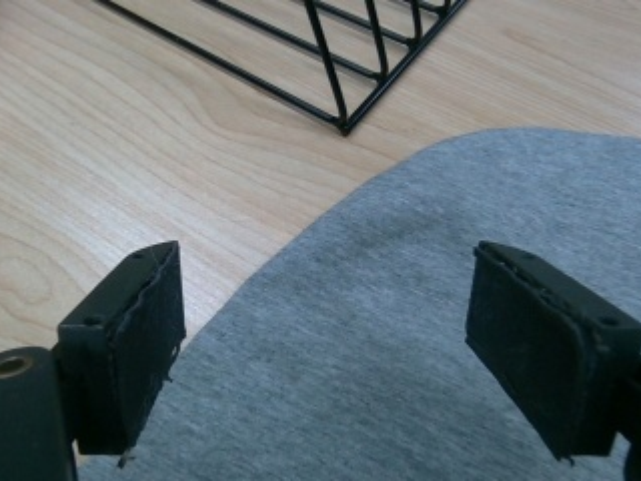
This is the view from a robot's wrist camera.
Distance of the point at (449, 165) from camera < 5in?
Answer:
No
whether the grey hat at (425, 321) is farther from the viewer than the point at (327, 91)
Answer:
No
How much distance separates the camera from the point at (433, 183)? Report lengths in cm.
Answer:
About 16.1cm
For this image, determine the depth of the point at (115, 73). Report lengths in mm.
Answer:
About 194mm
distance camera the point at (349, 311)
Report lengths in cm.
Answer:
About 14.2cm
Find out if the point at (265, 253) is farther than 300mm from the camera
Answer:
No
